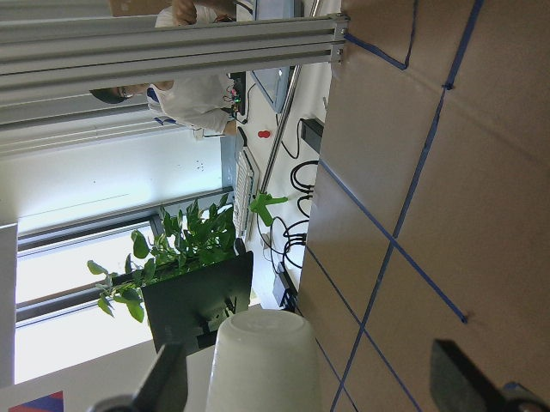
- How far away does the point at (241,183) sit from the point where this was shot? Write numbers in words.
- one hundred forty-five centimetres
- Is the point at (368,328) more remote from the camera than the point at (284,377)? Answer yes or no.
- yes
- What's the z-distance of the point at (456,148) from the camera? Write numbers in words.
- forty-seven centimetres
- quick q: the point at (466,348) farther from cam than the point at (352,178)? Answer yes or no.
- no
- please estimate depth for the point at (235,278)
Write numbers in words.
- one hundred seventeen centimetres
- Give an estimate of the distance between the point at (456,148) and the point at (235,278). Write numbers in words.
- eighty-three centimetres
